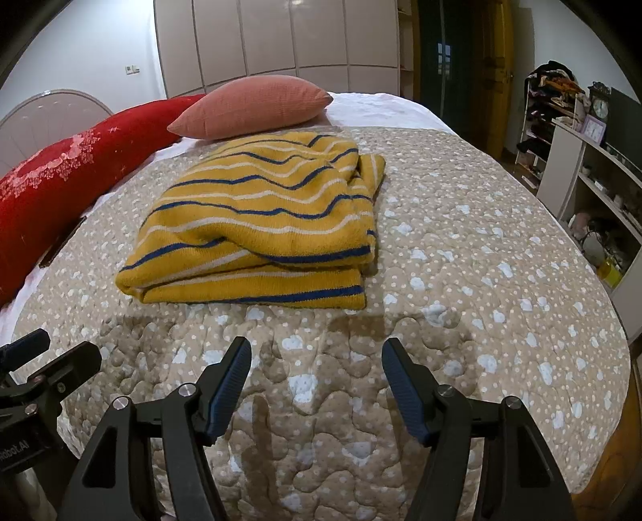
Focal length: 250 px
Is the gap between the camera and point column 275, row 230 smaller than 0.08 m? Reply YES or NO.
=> NO
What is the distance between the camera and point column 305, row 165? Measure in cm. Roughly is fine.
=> 19 cm
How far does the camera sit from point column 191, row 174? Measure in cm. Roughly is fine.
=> 20 cm
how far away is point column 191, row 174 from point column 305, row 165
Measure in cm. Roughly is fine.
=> 11 cm
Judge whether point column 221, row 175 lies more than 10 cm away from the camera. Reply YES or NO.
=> YES
